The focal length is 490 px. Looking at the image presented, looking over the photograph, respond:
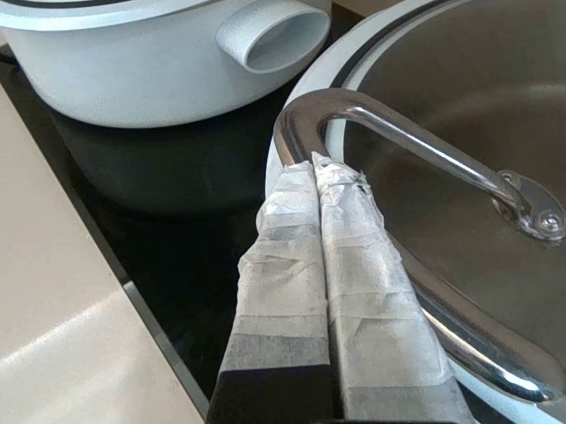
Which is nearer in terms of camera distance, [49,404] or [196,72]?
[49,404]

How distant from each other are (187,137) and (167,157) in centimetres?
2.7

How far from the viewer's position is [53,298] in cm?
32.3

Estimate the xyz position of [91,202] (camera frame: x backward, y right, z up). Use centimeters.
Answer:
(-37.4, -14.7, 0.8)

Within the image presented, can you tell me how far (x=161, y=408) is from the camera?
0.269 m

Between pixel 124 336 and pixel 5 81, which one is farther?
pixel 5 81

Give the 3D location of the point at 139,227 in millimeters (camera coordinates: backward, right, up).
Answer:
(-353, -104, -11)

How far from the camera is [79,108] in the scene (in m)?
0.416

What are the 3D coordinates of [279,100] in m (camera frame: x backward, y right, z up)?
(-0.426, -0.004, 0.098)

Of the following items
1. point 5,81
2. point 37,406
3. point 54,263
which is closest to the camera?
point 37,406

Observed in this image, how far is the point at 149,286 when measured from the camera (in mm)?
319

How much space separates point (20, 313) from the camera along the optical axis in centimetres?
31.9

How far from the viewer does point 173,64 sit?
1.208 ft

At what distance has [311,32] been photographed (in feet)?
1.185

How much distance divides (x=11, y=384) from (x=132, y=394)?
77mm

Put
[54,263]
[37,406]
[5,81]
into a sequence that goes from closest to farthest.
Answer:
1. [37,406]
2. [54,263]
3. [5,81]

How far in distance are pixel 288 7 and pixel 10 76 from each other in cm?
33.4

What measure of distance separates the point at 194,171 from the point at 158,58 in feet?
0.292

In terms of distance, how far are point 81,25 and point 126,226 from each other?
0.469 ft

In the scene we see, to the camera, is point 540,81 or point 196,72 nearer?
point 540,81

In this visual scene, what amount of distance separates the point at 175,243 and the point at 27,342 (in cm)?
11.0

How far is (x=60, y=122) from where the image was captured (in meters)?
0.443

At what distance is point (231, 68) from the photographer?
15.11 inches
